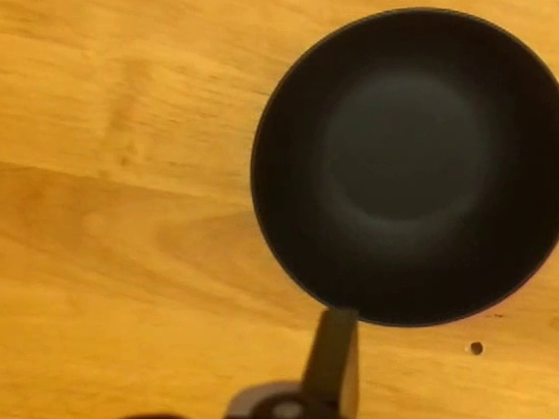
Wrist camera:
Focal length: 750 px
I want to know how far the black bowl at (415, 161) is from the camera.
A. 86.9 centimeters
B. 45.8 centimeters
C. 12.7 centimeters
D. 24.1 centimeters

B

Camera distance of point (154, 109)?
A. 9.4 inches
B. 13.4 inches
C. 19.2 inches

C

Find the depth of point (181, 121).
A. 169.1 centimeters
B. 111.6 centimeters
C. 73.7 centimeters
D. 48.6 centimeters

D

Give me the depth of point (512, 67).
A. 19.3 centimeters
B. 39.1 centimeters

B

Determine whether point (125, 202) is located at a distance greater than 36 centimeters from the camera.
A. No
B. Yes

B

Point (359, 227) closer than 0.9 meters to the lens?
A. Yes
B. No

A

